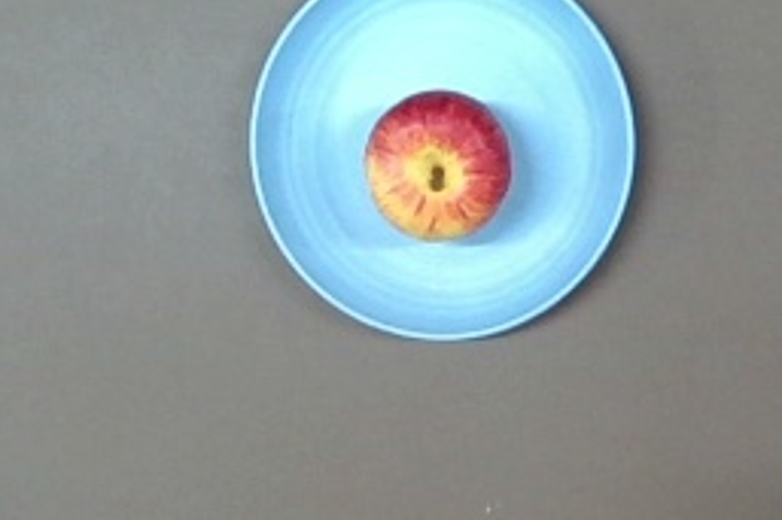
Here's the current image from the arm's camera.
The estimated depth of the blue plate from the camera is 60.6 cm.
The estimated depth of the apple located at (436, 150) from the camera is 56.4 cm.
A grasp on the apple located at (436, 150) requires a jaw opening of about 6.9 cm.
